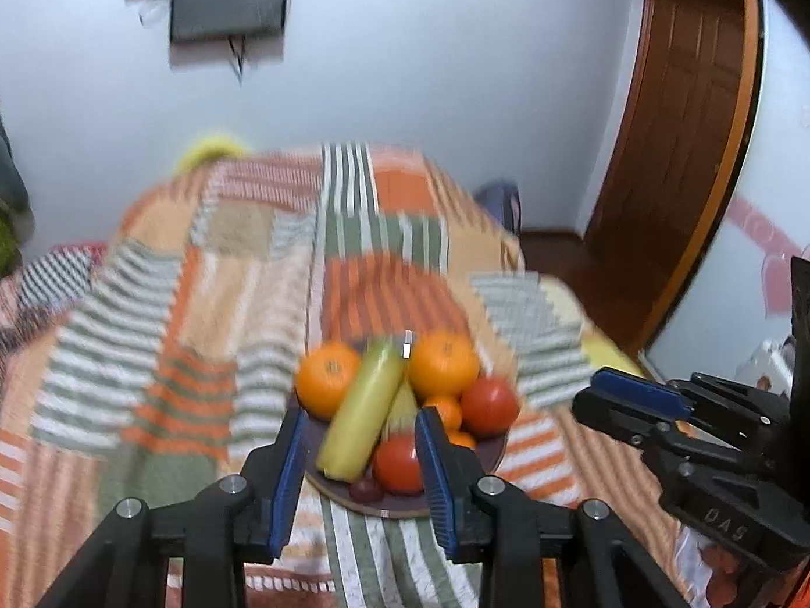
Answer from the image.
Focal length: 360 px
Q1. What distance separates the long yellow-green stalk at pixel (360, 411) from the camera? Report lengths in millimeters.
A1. 252 millimeters from the camera.

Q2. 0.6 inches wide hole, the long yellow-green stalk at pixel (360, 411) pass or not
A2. no

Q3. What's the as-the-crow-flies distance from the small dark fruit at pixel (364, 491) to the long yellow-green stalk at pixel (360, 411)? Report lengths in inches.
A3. Looks like 2.3 inches.

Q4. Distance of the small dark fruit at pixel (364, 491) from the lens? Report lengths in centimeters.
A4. Roughly 23.4 centimeters from the viewpoint.

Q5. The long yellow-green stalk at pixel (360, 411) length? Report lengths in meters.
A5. About 0.109 meters, I think.

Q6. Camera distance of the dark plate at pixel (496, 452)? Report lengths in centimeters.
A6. Maybe 26.6 centimeters.

